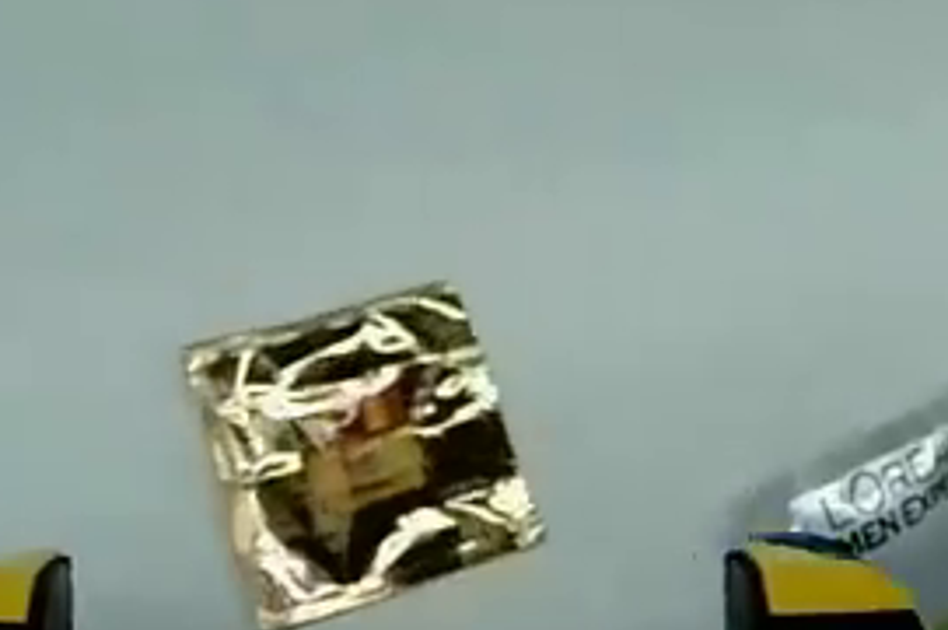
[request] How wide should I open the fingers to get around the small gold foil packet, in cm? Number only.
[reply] 6.3
